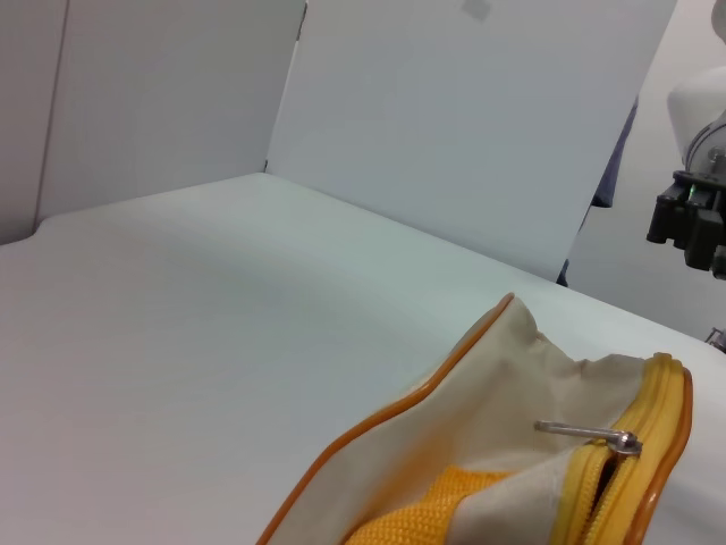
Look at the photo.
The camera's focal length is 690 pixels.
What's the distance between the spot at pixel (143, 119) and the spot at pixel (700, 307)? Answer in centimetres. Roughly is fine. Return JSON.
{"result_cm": 154}
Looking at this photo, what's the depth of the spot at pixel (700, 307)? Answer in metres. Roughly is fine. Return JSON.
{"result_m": 1.74}
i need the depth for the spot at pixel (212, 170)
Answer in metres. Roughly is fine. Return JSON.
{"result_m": 0.80}
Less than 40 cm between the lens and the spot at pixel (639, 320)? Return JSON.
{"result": false}
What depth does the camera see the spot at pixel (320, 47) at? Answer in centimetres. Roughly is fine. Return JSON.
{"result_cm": 88}
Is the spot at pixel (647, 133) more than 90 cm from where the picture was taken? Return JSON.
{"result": true}
